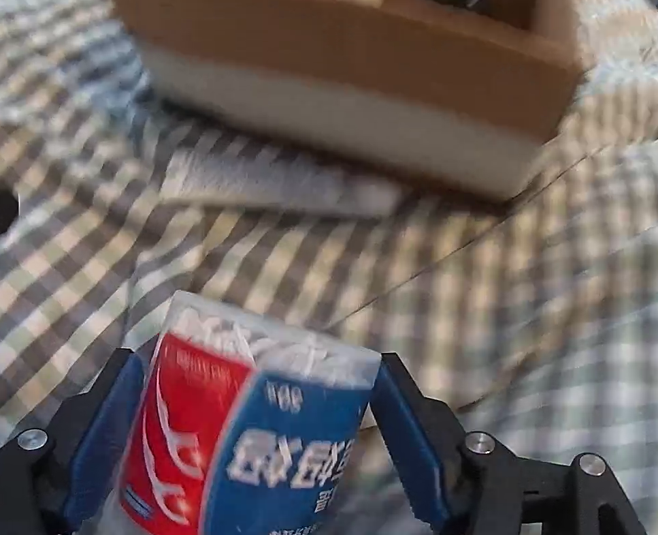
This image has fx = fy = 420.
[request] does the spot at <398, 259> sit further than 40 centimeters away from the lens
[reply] No
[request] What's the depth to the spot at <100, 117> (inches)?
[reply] ~7.2 inches
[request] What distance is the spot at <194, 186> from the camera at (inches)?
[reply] ~7.6 inches
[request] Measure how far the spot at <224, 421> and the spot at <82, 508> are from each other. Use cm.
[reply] ~3.7 centimeters
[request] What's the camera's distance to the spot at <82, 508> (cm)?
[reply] ~5.9 centimeters
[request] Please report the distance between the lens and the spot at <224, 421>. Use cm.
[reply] ~8.7 centimeters
